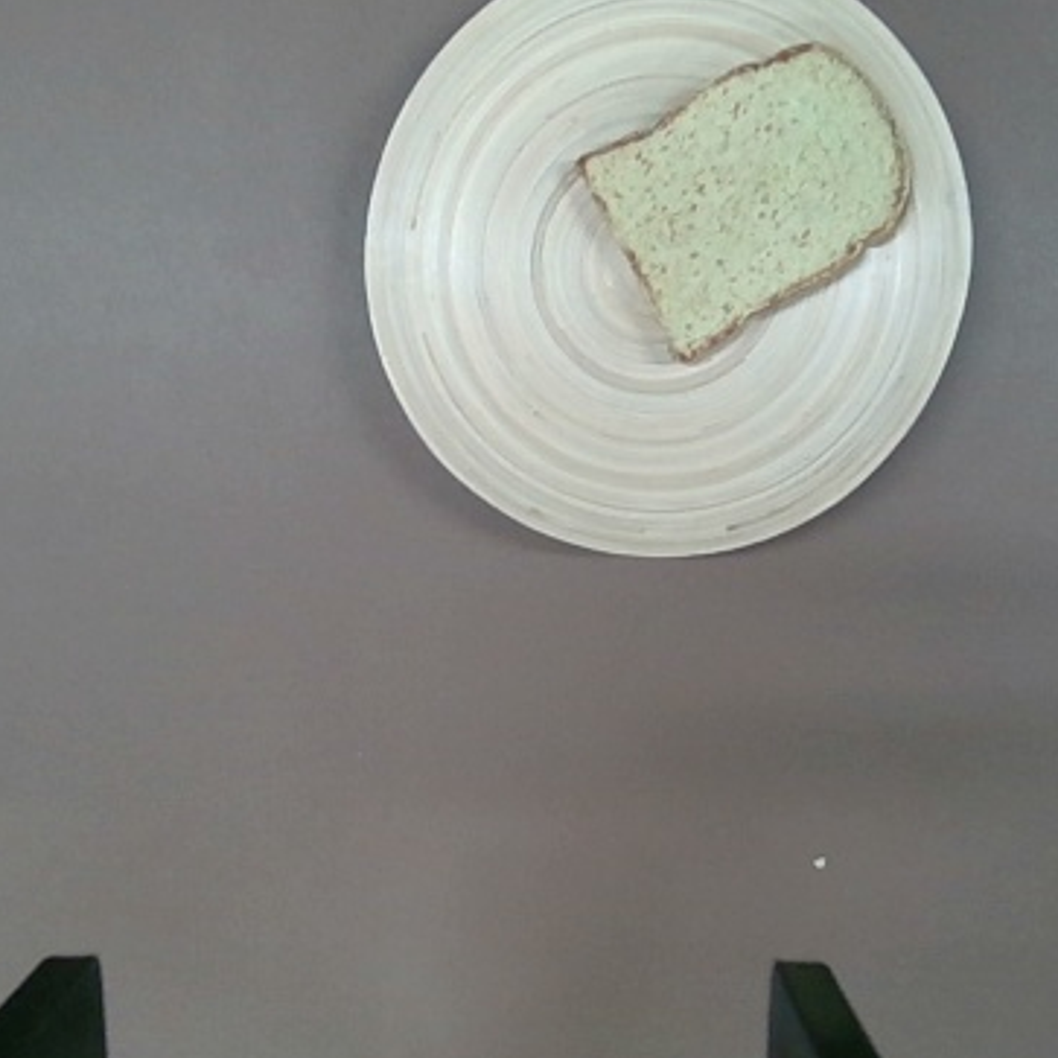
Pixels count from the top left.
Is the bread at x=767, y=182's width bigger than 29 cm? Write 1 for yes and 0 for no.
0
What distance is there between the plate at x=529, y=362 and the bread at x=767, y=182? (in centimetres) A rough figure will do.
15 cm
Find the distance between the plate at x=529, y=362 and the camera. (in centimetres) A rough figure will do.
61 cm
